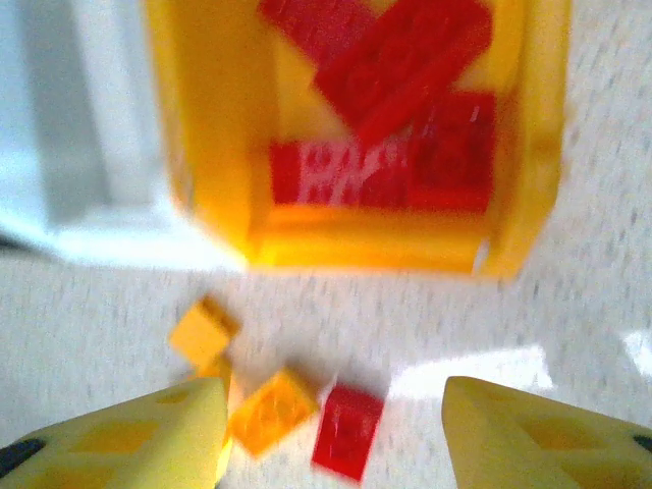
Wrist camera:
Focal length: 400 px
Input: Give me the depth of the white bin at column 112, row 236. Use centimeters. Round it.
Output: 20 cm.
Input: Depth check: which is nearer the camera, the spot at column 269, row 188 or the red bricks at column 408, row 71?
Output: The red bricks at column 408, row 71.
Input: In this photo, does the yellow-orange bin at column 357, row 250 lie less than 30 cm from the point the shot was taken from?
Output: Yep.
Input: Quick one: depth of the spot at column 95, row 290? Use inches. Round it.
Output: 11 in.
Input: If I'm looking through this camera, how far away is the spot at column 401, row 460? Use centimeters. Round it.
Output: 24 cm.
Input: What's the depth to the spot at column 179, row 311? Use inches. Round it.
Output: 10 in.
